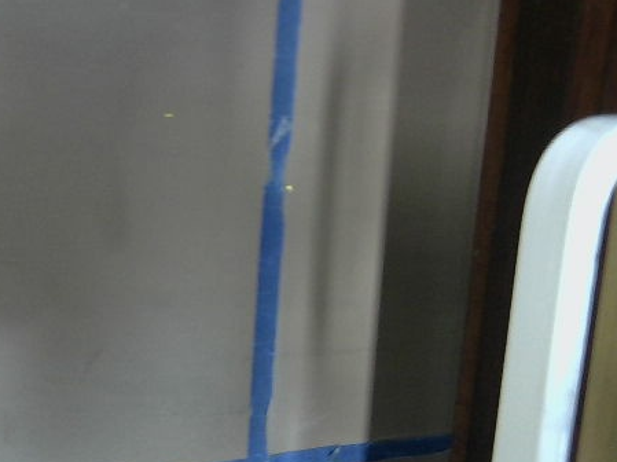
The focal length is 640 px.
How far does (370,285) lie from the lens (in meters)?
0.29

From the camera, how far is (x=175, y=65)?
0.24 m

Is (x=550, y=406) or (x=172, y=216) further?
(x=172, y=216)

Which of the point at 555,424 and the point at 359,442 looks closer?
the point at 555,424

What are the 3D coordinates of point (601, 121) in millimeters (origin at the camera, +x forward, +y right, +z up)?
(154, 68, 25)

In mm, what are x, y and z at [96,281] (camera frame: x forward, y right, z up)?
(236, -80, -19)

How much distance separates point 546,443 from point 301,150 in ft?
0.51

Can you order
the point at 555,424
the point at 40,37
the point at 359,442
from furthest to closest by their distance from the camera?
1. the point at 359,442
2. the point at 40,37
3. the point at 555,424

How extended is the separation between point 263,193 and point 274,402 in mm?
91

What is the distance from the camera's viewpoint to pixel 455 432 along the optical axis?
31.6 cm

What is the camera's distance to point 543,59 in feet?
0.89

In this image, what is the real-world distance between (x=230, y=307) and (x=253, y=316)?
0.038 ft

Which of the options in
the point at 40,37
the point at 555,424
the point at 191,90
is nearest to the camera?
the point at 555,424

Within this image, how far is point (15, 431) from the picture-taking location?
0.23 meters

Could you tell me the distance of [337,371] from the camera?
28.6cm

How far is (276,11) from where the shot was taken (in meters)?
0.25

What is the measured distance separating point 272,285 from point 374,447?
9.8 centimetres

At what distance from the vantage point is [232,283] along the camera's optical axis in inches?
10.20

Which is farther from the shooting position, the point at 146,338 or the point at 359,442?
the point at 359,442

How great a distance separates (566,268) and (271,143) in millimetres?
142

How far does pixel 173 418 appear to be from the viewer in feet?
0.84

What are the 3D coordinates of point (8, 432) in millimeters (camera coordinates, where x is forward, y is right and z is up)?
(230, -112, -75)

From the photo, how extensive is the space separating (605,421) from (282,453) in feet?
0.49
